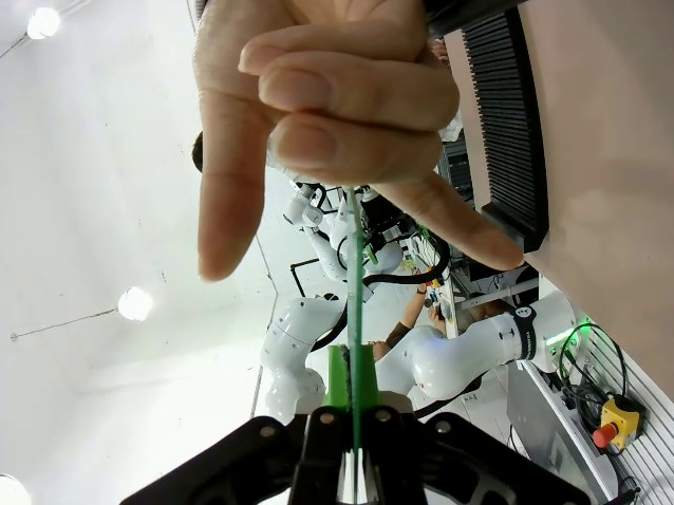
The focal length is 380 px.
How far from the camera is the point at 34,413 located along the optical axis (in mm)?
3239

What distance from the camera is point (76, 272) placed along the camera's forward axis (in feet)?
15.481

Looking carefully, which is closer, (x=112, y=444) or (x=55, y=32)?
(x=112, y=444)

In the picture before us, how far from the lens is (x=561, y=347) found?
72.8cm

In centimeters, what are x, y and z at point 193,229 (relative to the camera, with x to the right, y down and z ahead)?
(-195.9, -31.7, 495.7)

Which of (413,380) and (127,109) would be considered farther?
(127,109)

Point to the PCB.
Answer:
(357, 304)

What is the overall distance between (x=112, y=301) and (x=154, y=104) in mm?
2973

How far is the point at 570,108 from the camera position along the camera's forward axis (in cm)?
39.6

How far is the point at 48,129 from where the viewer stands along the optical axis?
3.960 metres

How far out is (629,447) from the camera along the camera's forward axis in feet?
1.743

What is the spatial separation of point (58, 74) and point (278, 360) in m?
5.371

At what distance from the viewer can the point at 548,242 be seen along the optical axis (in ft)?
1.817

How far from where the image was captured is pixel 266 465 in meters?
0.093

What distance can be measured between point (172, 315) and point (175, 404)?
1966mm

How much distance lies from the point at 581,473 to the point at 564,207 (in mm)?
649

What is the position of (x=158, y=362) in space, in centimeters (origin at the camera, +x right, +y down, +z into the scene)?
(-232.4, 142.8, 444.6)
